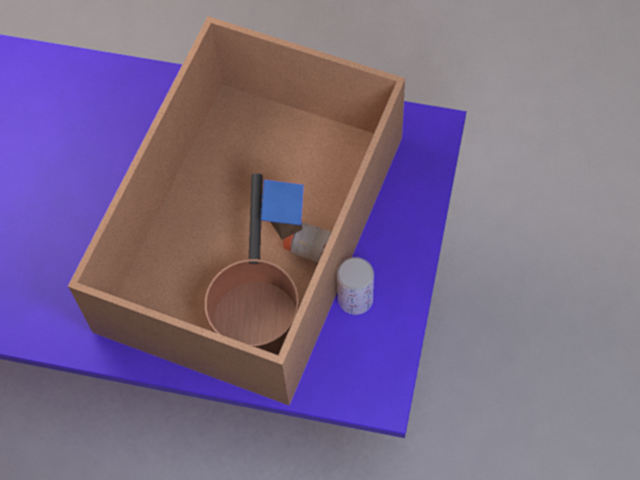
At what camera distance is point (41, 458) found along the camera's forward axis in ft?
9.62

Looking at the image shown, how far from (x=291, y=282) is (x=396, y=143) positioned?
38.4cm

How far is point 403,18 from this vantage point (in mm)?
3428

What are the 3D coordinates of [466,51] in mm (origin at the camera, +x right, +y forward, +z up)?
(390, 3376, 502)

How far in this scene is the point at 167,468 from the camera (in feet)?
9.55

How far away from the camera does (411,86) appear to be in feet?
10.94

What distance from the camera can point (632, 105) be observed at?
3.29 metres

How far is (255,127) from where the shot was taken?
2.56m

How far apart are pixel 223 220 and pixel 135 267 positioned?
19.3cm

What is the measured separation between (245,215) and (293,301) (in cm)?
21.2

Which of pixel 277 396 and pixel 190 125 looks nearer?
pixel 277 396

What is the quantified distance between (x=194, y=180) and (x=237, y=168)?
88 millimetres

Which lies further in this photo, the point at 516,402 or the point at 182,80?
the point at 516,402

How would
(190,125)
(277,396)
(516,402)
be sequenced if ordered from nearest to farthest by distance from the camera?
(277,396), (190,125), (516,402)

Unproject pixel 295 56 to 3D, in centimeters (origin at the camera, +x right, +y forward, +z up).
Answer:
(-4.6, 240.1, 34.7)

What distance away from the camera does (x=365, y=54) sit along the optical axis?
11.095 feet

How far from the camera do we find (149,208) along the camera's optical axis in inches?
95.44
